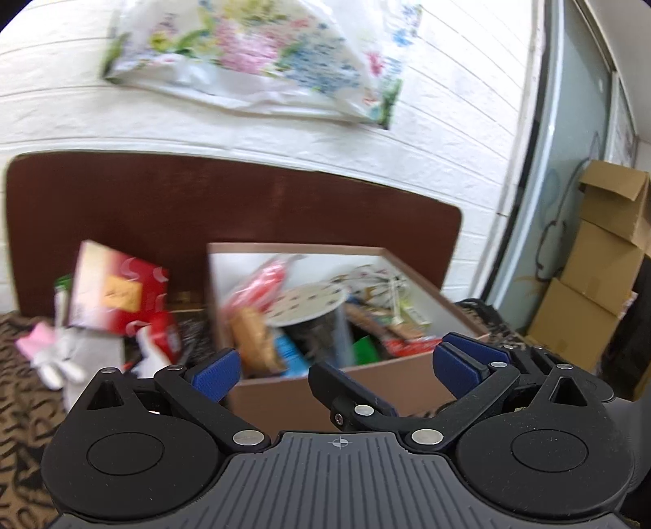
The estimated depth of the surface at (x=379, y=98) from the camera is 404 millimetres.
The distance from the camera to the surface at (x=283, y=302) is 358 millimetres.
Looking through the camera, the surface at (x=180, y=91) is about 314 millimetres away.
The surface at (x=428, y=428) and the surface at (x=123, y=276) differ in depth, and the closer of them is the surface at (x=428, y=428).
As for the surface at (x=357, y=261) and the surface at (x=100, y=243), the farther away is the surface at (x=357, y=261).
